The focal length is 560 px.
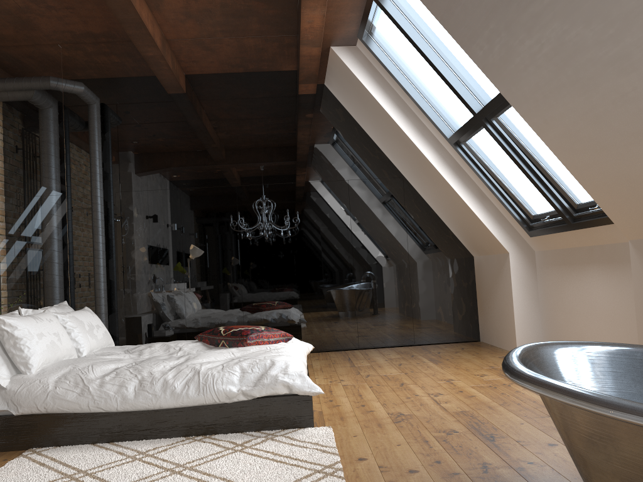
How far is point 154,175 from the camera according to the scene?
6.52 m

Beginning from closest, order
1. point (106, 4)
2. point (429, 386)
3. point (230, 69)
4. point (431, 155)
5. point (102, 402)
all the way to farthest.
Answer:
1. point (102, 402)
2. point (429, 386)
3. point (106, 4)
4. point (431, 155)
5. point (230, 69)

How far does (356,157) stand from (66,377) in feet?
14.0

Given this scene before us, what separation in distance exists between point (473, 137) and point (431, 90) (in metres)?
0.58

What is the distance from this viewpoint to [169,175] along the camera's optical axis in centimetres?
653

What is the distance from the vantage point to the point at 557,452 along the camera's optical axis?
2613 mm

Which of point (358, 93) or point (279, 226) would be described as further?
point (279, 226)

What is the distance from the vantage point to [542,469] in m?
2.41

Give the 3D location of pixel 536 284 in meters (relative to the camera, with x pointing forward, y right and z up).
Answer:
(5.55, 2.14, -0.44)

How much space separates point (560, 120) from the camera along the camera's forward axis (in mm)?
3267

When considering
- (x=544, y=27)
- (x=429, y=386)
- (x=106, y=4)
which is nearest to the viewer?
(x=544, y=27)

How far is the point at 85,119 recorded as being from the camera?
21.4 feet

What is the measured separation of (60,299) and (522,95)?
173 inches

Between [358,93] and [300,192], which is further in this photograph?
[300,192]

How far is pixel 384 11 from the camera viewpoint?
15.0 feet

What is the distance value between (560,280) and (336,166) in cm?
283

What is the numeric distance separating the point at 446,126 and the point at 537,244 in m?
1.45

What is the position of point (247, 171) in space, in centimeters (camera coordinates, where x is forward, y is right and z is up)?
(658, -87, 82)

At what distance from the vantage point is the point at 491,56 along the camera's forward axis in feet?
11.1

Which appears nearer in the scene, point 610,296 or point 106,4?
point 610,296

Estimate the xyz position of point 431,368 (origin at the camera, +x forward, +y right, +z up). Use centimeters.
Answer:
(498, 98, -114)

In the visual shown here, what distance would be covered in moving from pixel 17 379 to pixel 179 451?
3.73 feet

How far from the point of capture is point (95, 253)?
6189 mm
